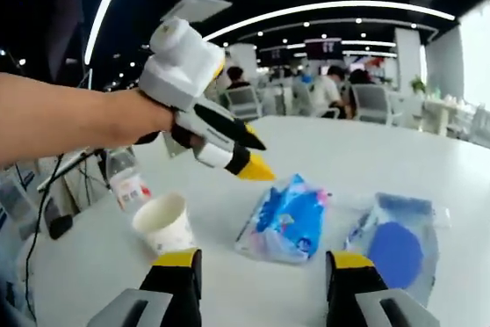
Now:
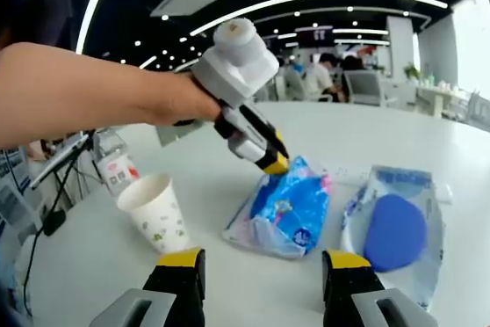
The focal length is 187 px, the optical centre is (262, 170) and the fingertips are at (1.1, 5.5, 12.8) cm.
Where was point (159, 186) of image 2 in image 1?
[174, 211]
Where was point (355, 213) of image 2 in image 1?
[356, 239]
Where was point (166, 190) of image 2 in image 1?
[181, 215]
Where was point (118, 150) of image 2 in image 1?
[130, 169]
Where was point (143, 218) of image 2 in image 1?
[158, 239]
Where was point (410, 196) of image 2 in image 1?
[409, 223]
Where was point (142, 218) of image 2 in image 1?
[157, 239]
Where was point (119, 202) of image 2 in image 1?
[133, 222]
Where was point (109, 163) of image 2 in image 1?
[122, 182]
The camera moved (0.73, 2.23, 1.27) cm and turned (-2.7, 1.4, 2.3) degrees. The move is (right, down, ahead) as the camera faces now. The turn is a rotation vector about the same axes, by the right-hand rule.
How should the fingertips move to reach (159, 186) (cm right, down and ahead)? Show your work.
Match in image 1: (174, 211)
Lens distortion: too large to triangulate
Depth by eye ≈ 20.1 cm
Right of the camera ≈ -12.4 cm
Down from the camera ≈ 2.0 cm
From the fingertips = (right, down, depth) - fingertips = (-12.4, 2.0, 20.1) - (1.1, 5.5, 12.8) = (-13.5, -3.5, 7.3) cm
If I closed now, would that point be between the fingertips? no
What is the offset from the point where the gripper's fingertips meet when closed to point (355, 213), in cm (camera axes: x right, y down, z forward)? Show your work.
Match in image 1: (356, 239)
Lens distortion: too large to triangulate
Depth by eye ≈ 19.7 cm
Right of the camera ≈ 11.0 cm
Down from the camera ≈ 5.1 cm
From the fingertips = (right, down, depth) - fingertips = (11.0, 5.1, 19.7) - (1.1, 5.5, 12.8) = (9.9, -0.4, 6.9) cm
If I closed now, would that point be between the fingertips? no
